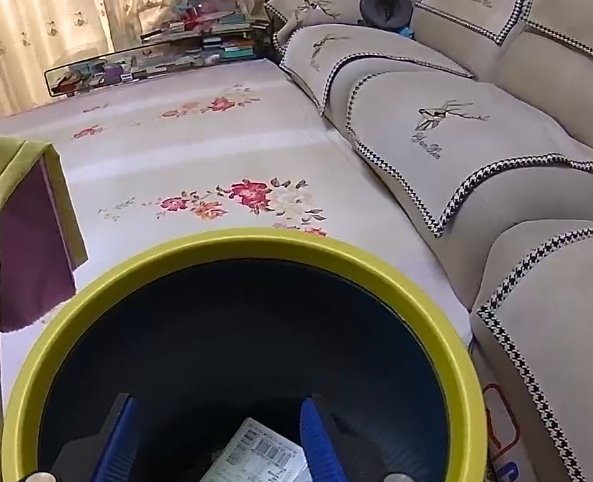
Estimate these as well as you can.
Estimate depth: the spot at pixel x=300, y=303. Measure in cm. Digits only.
25.8
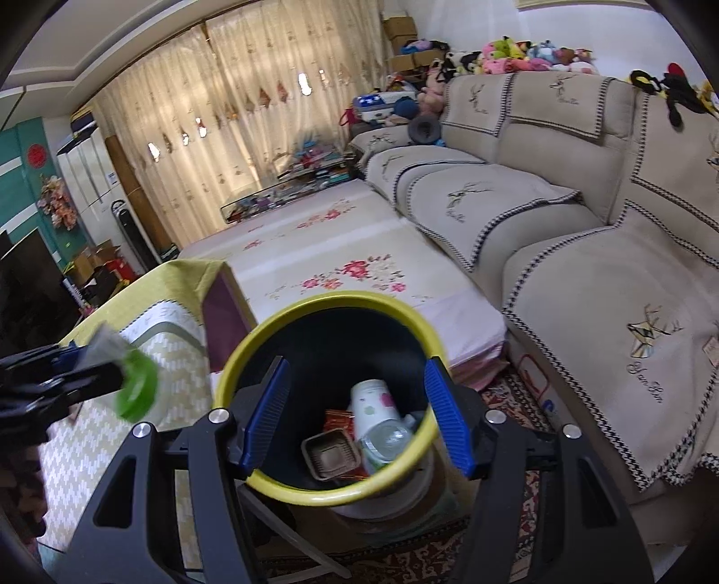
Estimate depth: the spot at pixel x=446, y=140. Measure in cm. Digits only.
161.6
